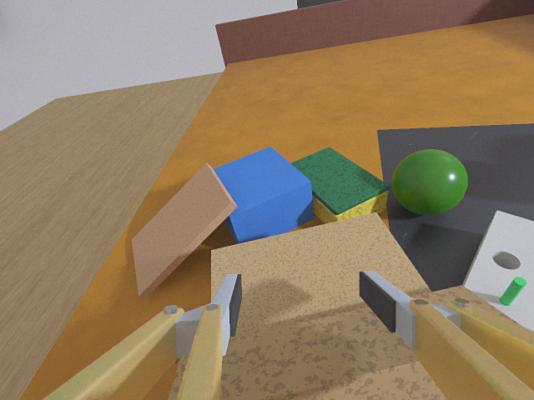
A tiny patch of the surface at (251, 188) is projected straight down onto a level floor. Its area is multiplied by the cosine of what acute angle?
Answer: 0°
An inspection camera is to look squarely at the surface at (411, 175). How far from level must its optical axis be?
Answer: 39°
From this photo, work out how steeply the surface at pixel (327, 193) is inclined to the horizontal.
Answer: 0°
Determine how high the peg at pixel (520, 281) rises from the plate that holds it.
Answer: 1 inch
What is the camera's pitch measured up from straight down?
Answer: 50°
